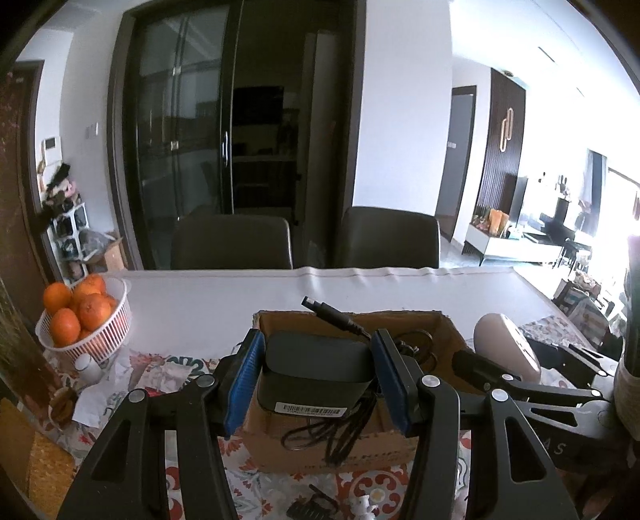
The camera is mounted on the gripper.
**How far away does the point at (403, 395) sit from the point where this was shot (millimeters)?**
69 millimeters

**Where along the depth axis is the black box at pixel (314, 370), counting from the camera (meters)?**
0.093 meters

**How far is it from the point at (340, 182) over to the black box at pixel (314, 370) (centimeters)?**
147.9 centimeters

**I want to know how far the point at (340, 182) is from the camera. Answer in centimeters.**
144.2 centimeters

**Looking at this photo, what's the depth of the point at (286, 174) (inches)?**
83.7 inches

